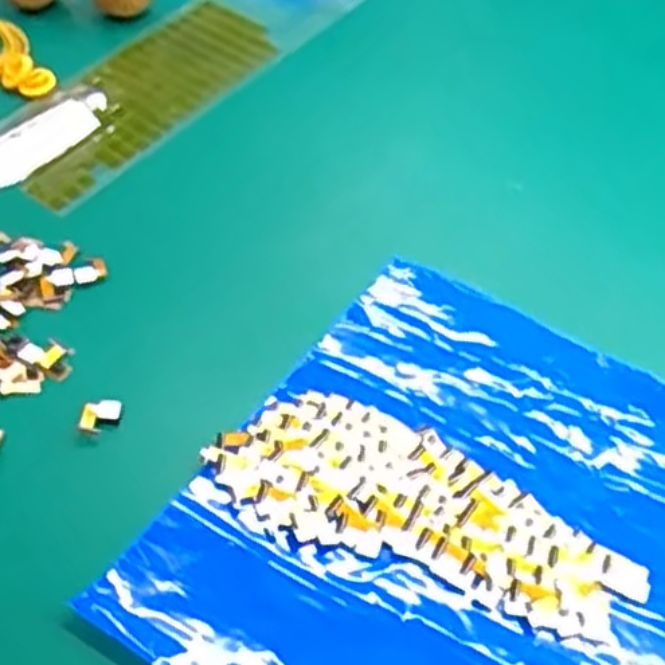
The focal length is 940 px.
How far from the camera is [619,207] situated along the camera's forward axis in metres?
0.52

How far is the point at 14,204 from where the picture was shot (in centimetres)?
45.9

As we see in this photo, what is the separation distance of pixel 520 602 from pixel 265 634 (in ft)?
0.31

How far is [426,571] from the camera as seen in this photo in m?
0.34

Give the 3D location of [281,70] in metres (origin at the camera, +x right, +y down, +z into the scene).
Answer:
(-0.030, -0.138, 0.557)

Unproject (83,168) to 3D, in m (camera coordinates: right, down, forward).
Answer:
(-0.125, -0.078, 0.486)

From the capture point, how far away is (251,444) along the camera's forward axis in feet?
1.22

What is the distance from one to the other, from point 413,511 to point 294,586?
5.5cm

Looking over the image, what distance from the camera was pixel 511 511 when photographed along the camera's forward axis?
1.188ft

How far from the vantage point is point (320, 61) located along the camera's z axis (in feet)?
1.86

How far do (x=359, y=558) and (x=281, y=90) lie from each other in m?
0.29

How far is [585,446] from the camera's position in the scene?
0.39 metres

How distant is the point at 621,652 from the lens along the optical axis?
32.7 cm

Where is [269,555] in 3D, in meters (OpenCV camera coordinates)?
(-0.024, 0.084, 0.343)

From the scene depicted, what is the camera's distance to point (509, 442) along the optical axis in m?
0.39

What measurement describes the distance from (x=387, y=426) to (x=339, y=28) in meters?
0.29

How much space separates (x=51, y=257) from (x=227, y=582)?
184mm

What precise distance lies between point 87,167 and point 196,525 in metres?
0.22
